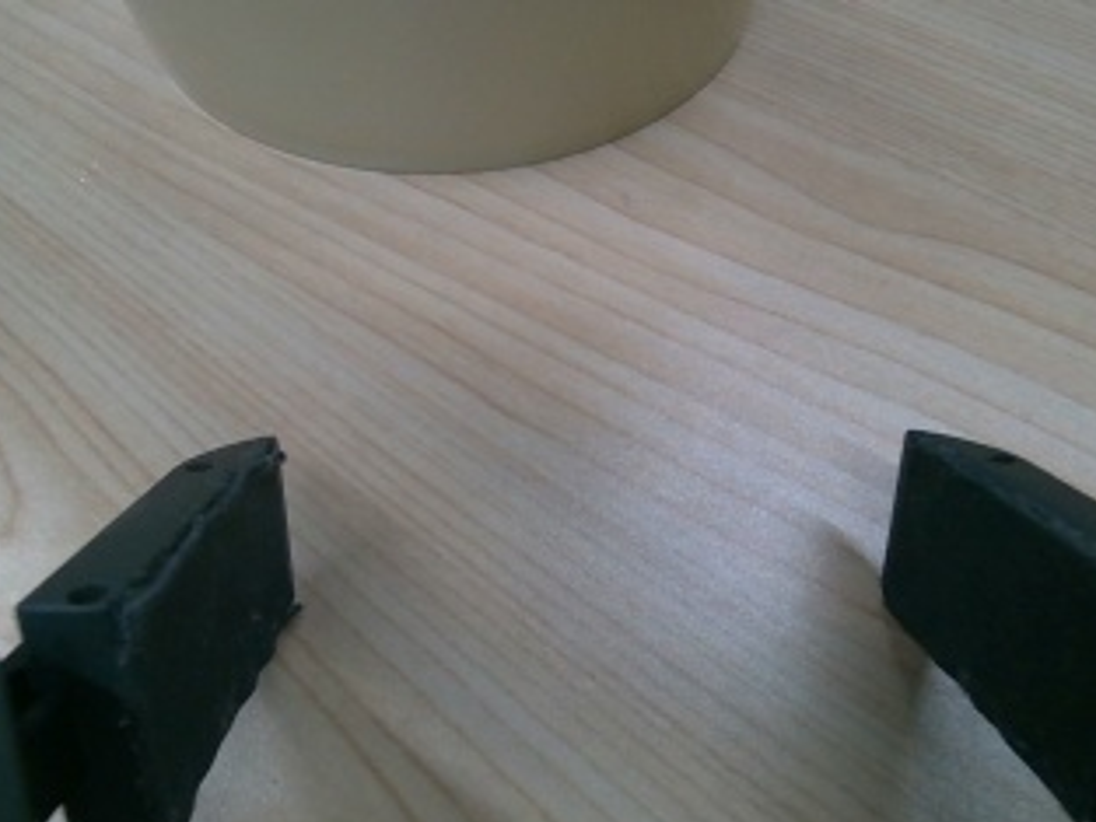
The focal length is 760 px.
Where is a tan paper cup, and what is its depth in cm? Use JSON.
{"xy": [397, 85], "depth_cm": 12.2}
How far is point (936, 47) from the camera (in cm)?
15.5
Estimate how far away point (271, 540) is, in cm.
8.4
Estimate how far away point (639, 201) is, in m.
0.135
